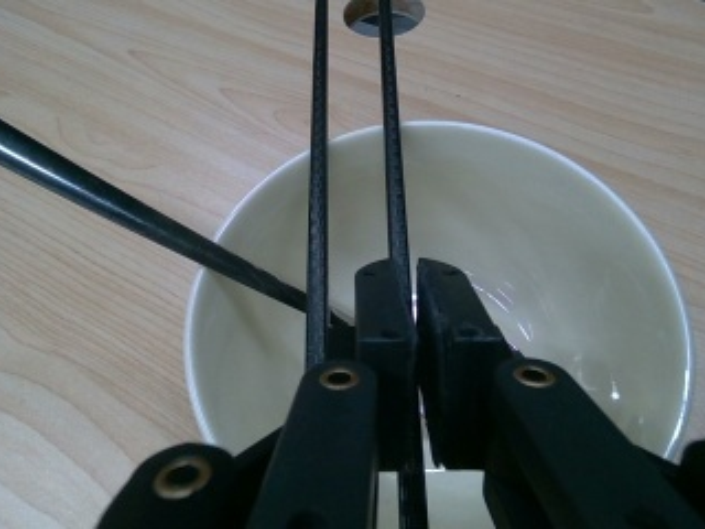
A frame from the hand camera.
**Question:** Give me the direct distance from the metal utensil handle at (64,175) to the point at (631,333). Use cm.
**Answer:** 14.6 cm

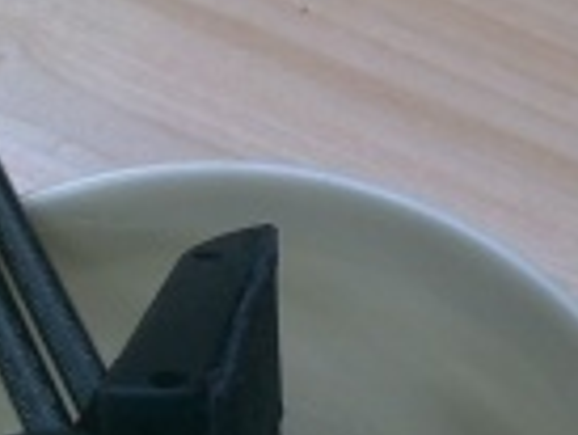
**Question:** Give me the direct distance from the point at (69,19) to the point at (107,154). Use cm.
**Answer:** 4.1 cm

